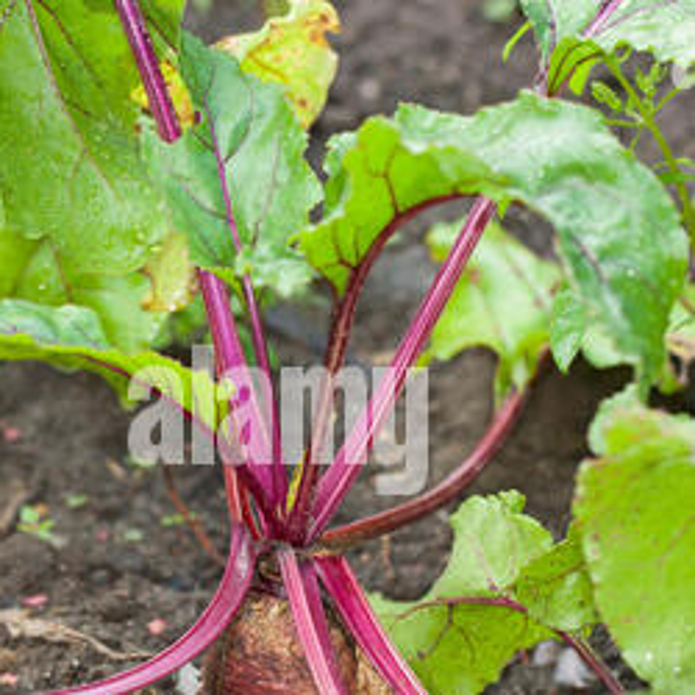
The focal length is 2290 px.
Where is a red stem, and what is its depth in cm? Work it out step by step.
Location: (340, 354)
Endpoints: (293, 535), (415, 204)
Size in pixels = √((415 - 293)² + (535 - 204)²) = 353 px
Real size ≈ 11.4 cm
Depth = focal length · real size / size in pixels = 2290 · 11.4 / 353 = 74.0 cm
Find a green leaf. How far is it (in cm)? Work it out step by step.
Location: (537, 176)
Endpoints: (332, 145), (685, 265)
Size in pixels = √((685 - 332)² + (265 - 145)²) = 373 px
Real size ≈ 10.7 cm
Depth = focal length · real size / size in pixels = 2290 · 10.7 / 373 = 65.7 cm
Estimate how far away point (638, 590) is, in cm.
67.4
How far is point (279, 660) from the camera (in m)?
0.761
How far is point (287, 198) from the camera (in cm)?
72.6
